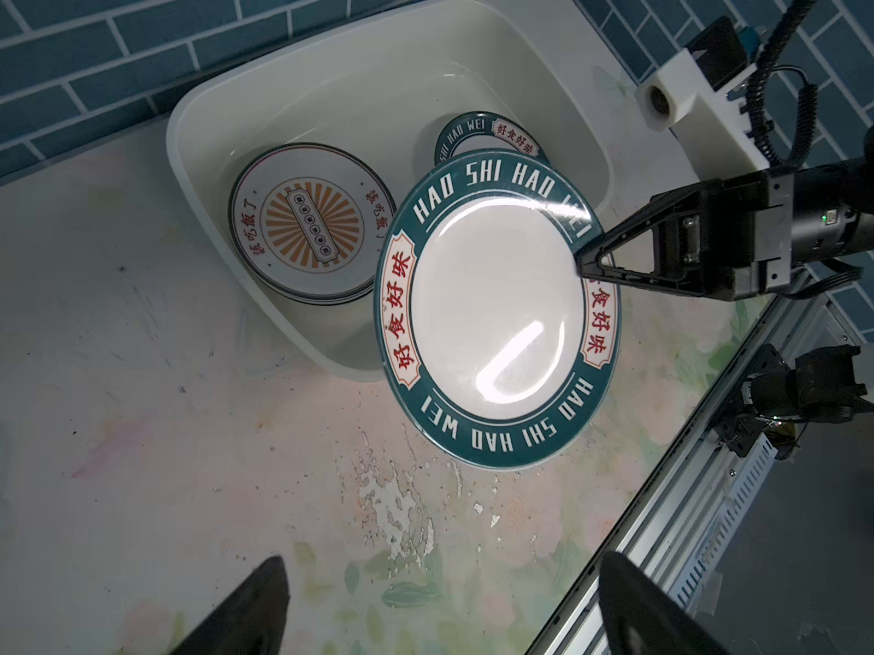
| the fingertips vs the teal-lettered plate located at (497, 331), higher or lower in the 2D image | lower |
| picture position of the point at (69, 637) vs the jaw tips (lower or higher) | lower |
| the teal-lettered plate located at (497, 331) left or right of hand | right |
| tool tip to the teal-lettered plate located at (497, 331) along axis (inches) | 6 |
